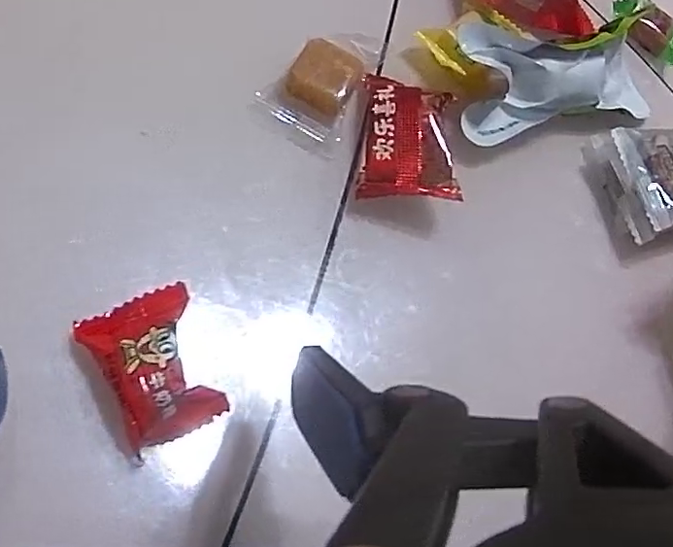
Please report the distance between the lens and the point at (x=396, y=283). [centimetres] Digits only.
22.9
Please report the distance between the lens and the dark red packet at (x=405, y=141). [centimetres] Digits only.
23.3
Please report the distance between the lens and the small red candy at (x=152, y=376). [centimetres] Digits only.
17.3
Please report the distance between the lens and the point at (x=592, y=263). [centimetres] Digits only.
26.1
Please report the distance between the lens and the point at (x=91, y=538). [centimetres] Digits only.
17.1
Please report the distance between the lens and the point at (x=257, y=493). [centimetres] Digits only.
19.1
